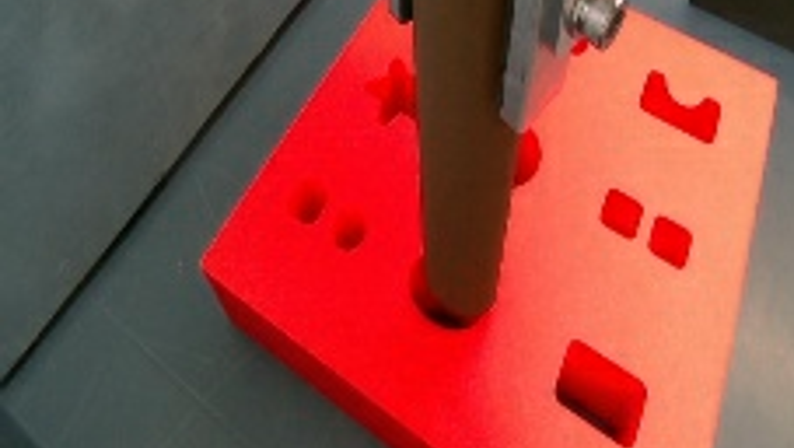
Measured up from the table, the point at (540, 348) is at 0.049 m.
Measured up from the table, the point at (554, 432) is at 0.049 m.
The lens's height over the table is 0.282 m.
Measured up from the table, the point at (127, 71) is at 0.043 m.
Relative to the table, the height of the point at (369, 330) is 0.049 m.
